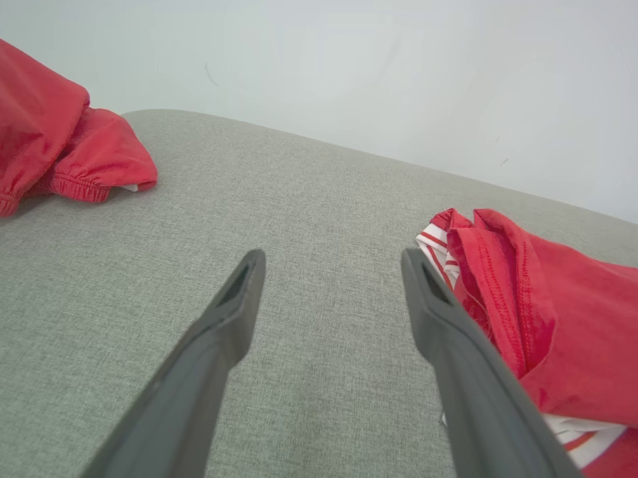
Prompt: Need the farther of pixel (388, 295) and pixel (138, 338) from the camera.
A. pixel (388, 295) B. pixel (138, 338)
Response: A.

Prompt: How much distance separates the camera from the garment at (582, 334)?
A. 7.2 cm B. 18.5 cm C. 11.6 cm
Response: B.

Prompt: From the camera, how far is pixel (202, 394)?
A. 6.6 cm B. 1.5 cm C. 3.2 cm
Response: A.

Prompt: between pixel (404, 364) and pixel (310, 209) which is further from camera
A. pixel (310, 209) B. pixel (404, 364)
Response: A.

Prompt: Does the camera see pixel (398, 108) from a shorter distance than pixel (584, 375)?
A. Yes B. No
Response: B.

Prompt: How long would a straight line from the garment at (582, 334) to pixel (404, 364) be?
A. 20.3 cm B. 10.1 cm C. 14.3 cm D. 7.1 cm
Response: B.

Prompt: Roughly how far is pixel (398, 108) from pixel (202, 394) in the actual scene?
A. 117.4 cm B. 58.4 cm
Response: B.

Prompt: how far between pixel (584, 375) and pixel (138, 338)
A. 11.1 cm B. 22.8 cm C. 2.7 cm D. 5.4 cm
Response: B.

